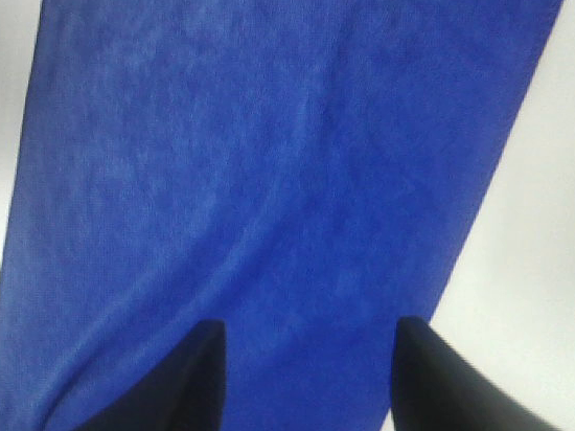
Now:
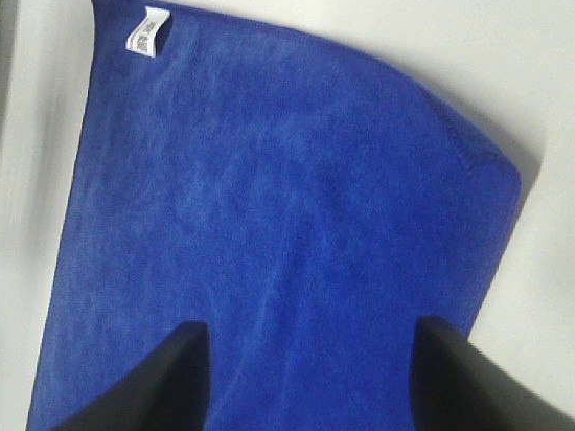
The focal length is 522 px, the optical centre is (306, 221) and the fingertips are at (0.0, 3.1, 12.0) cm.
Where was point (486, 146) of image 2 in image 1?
out of view
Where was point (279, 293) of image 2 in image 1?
[324, 86]
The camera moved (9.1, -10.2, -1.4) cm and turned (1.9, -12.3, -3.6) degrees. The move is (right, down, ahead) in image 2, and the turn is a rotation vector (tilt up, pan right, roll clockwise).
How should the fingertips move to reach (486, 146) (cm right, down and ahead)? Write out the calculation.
Match in image 1: out of view, so can't triangulate
Depth ≈ 23.2 cm
Right of the camera = (x - centre x) · depth / focal length = (486 - 306) · 23.2 / 522 = 8.0 cm
Down from the camera = (y - centre y) · depth / focal length = (146 - 221) · 23.2 / 522 = -3.3 cm
Offset = (right, down, depth) - fingertips = (8.0, -3.3, 23.2) - (0.0, 3.1, 12.0) = (8.0, -6.4, 11.2) cm
Would the fingertips close on that exact spot? no
